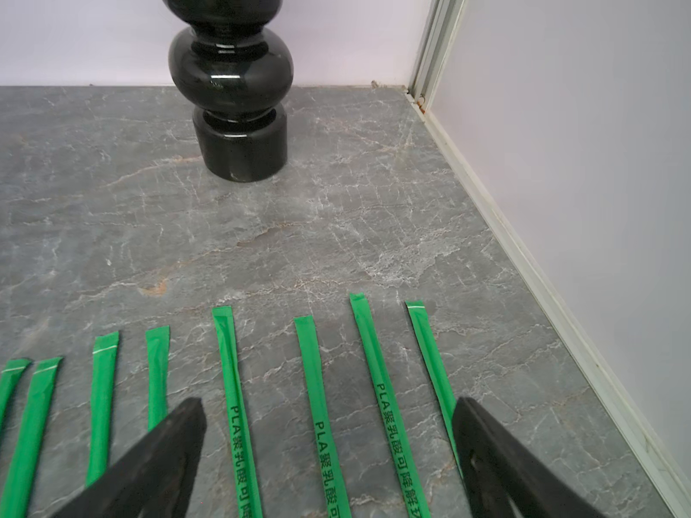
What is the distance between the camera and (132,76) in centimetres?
36.7

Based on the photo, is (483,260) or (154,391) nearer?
(154,391)

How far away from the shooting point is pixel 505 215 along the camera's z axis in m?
0.329

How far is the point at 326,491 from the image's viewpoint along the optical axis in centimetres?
16.3

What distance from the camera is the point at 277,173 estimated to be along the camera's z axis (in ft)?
1.000

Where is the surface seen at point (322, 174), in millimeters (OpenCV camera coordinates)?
(-26, -87, 314)

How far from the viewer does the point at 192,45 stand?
215 mm

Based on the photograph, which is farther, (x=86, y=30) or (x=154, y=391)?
(x=86, y=30)

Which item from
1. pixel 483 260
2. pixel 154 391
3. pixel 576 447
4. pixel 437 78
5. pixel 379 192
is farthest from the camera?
pixel 437 78

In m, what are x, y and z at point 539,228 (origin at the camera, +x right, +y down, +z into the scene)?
(0.192, -0.028, 0.303)

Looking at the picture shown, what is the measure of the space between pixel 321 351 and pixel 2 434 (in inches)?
7.38

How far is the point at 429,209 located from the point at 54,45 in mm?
484

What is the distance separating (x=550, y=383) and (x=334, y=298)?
16.4cm

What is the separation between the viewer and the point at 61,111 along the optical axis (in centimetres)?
31.3

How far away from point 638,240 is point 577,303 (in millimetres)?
64

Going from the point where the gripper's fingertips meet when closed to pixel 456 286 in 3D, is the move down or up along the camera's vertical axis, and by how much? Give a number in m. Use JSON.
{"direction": "up", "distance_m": 0.027}

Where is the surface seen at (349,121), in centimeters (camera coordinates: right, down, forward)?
(0.4, -17.0, 38.1)

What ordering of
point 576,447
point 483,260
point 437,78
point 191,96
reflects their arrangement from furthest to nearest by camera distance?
point 437,78 → point 483,260 → point 191,96 → point 576,447

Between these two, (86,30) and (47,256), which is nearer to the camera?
(47,256)

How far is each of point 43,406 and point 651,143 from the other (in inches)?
17.12

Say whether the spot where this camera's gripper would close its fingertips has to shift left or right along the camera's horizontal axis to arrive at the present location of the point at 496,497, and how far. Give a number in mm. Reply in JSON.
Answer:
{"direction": "right", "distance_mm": 41}

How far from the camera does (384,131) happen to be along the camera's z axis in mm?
378

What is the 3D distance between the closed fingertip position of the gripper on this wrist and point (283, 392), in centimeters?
10.4

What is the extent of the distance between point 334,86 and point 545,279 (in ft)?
1.182

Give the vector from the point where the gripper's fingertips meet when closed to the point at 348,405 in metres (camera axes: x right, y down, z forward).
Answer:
(0.008, 0.040, 0.095)

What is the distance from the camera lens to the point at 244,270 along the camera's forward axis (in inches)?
9.23

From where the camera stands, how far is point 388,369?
208mm
